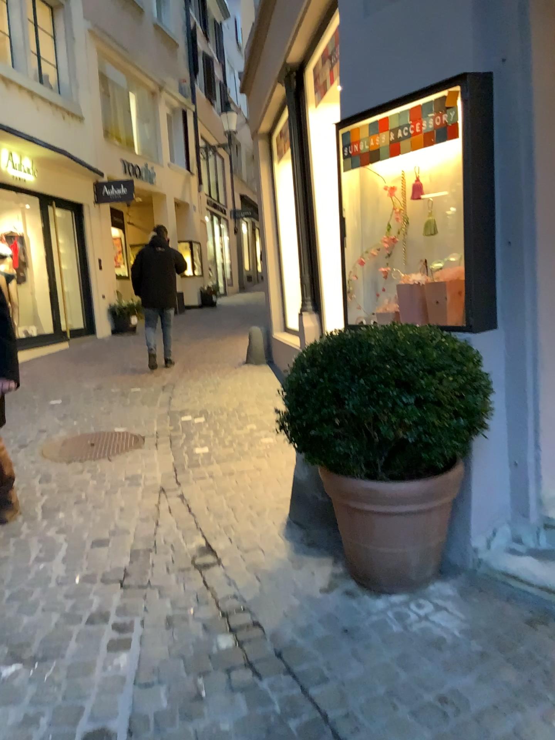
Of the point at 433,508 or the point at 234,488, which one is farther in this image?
the point at 234,488

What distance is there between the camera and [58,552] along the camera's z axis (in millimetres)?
2801

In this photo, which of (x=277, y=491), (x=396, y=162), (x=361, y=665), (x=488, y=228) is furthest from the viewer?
(x=277, y=491)

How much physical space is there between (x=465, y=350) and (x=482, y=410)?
233mm

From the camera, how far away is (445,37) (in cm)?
239

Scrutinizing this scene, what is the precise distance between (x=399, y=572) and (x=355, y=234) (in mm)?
1601

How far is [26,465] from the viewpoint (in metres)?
4.01

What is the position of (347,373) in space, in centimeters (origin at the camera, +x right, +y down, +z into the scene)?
(24, 4, 207)

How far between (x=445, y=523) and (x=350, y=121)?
1.80m

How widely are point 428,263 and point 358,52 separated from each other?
39.2 inches

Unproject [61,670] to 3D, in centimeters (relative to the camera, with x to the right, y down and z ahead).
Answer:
(-69, 99, 197)

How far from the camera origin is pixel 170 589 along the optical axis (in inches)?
96.3

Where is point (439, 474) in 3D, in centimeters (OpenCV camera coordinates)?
(60, 41, 226)

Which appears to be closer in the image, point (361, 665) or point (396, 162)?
point (361, 665)

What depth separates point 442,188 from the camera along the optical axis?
258cm

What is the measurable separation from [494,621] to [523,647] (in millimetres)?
151

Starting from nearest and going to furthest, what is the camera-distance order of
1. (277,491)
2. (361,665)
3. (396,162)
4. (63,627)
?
(361,665)
(63,627)
(396,162)
(277,491)

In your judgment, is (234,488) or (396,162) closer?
(396,162)

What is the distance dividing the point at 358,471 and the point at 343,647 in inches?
23.2

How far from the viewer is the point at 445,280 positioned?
2547 mm

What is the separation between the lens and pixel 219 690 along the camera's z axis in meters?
1.85

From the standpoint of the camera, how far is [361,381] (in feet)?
6.68

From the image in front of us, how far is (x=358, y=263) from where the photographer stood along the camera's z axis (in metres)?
3.06
